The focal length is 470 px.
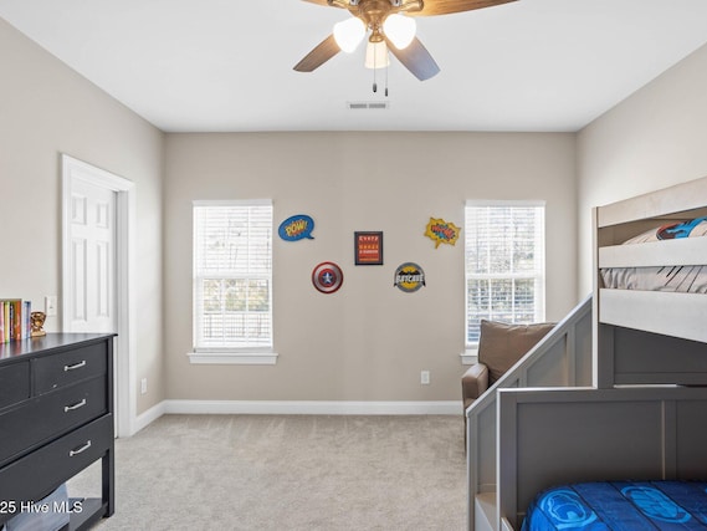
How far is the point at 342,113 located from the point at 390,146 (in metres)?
0.66

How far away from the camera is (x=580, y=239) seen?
172 inches

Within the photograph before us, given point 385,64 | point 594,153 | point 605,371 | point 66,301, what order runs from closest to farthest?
point 605,371 → point 385,64 → point 66,301 → point 594,153

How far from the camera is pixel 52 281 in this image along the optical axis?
2998 mm

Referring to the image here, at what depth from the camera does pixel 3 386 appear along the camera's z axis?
1.91 metres

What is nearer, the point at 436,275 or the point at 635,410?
the point at 635,410

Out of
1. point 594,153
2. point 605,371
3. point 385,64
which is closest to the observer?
point 605,371

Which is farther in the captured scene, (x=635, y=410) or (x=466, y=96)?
(x=466, y=96)

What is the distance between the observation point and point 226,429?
13.1 feet

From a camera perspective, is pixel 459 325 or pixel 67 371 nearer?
pixel 67 371

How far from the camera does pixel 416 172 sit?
444 cm

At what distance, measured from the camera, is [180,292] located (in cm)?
454

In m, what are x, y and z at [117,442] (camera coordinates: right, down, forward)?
(-1.84, 1.38, 3.75)

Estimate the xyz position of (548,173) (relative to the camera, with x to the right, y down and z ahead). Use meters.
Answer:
(1.85, -0.87, 4.43)

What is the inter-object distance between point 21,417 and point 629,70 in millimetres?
3879

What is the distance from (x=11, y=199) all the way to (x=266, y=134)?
2.29m

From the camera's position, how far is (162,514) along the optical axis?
2643mm

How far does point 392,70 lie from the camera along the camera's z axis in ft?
10.2

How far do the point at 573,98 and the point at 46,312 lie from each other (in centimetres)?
394

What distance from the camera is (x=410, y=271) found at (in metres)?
4.42

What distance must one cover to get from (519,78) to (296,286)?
2.56 meters

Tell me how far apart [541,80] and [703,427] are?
2414 millimetres

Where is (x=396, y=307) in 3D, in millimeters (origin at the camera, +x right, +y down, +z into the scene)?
(410, 396, 4427)
